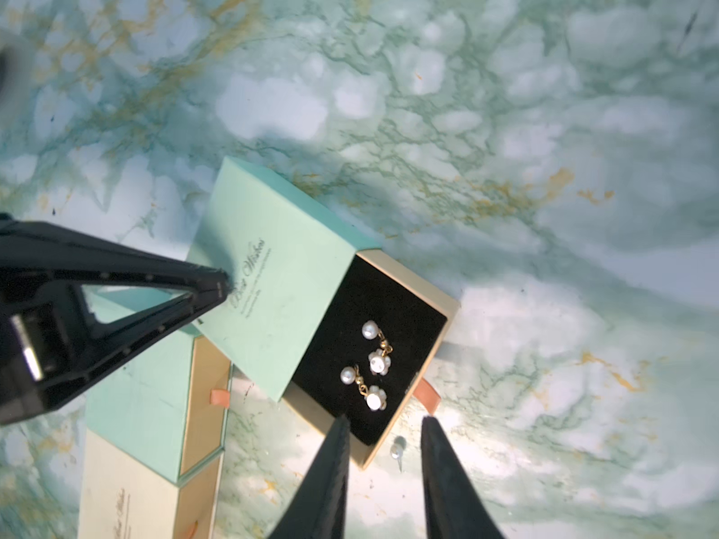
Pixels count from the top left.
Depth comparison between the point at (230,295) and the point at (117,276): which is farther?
Between the point at (230,295) and the point at (117,276), the more distant from the lens is the point at (230,295).
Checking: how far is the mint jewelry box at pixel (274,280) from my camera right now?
The camera is separated from the mint jewelry box at pixel (274,280) by 6.2 inches.
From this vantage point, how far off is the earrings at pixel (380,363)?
The distance from the camera to the earrings at pixel (380,363) is 5.8 inches.
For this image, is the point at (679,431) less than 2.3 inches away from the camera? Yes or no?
No.
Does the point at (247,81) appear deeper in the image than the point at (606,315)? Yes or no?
Yes.
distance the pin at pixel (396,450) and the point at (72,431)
From the pin at pixel (396,450) to the point at (72,431) it is 12.6 inches.
